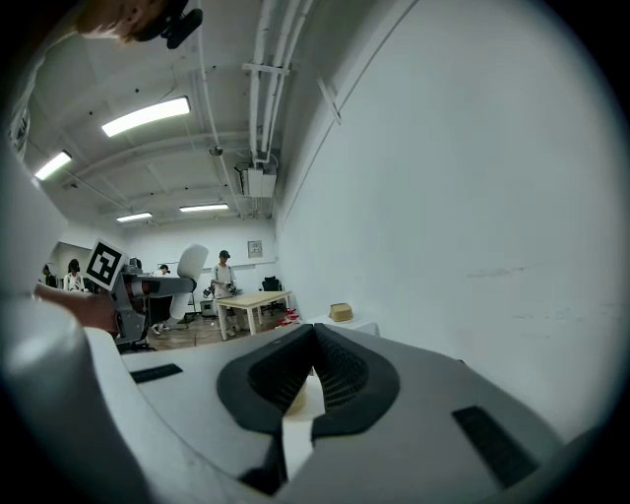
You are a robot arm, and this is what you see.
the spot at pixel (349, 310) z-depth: 72.2cm
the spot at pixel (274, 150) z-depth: 246.7cm
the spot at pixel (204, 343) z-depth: 205.7cm
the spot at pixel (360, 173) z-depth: 72.8cm
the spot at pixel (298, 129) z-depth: 177.5cm
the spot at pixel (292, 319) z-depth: 194.3cm
